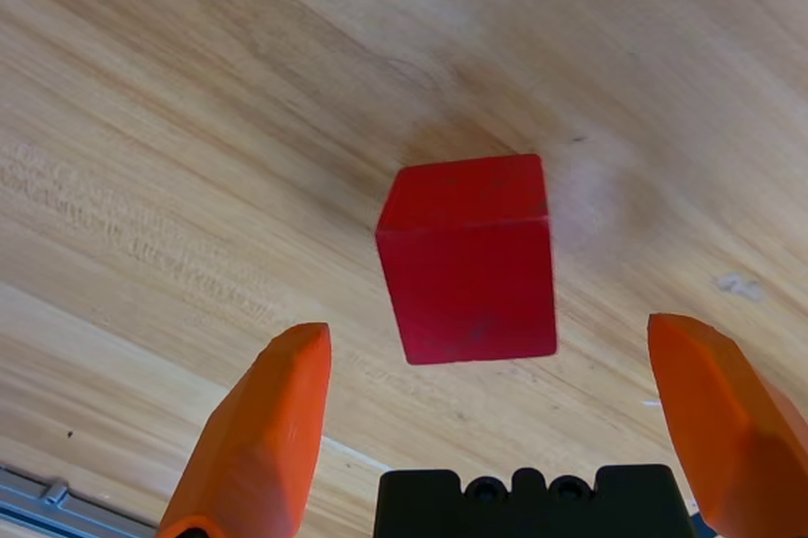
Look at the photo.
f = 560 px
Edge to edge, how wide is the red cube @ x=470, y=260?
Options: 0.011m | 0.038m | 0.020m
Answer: 0.038m
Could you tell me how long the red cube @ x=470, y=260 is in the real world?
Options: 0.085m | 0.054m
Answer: 0.054m
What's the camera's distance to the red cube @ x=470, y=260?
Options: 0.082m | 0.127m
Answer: 0.127m
